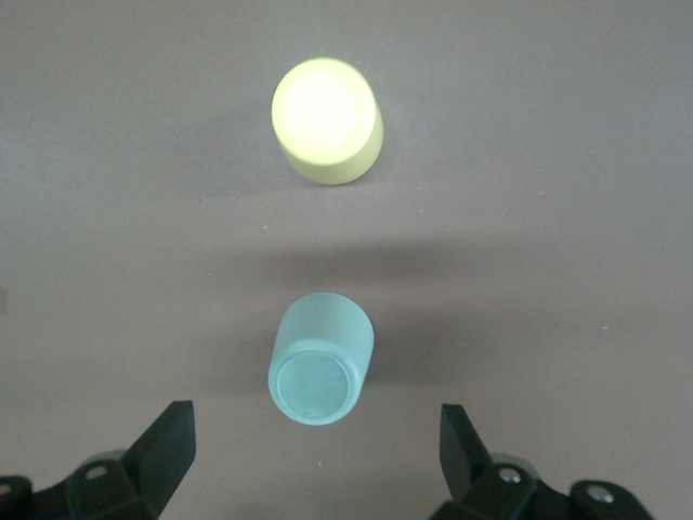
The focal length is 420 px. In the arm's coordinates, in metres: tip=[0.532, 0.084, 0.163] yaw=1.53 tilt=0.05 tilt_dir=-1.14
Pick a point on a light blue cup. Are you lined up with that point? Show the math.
Light blue cup: at (323, 346)
Going straight down, the gripper lands at: (336, 338)
Gap right in the picture ≈ -0.007 m
Gap up in the picture ≈ -0.001 m
Picture right, in the arm's axes = (cos(yaw), sin(yaw)) = (cos(1.53), sin(1.53)) = (0.041, 0.999)
Picture up, in the arm's axes = (-sin(yaw), cos(yaw)) = (-0.999, 0.041)
Move = gap right × picture right + gap up × picture up = -0.007 × (0.041, 0.999) + (-0.001) × (-0.999, 0.041) = (0.001, -0.007) m
Target = tip + move = (0.532, 0.084) + (0.001, -0.007) = (0.533, 0.077) m
Distance to move = √(0.001² + (-0.007)²) = 0.007 m
Lined up (within 0.02 m)? 0.007 < 0.02, so yes
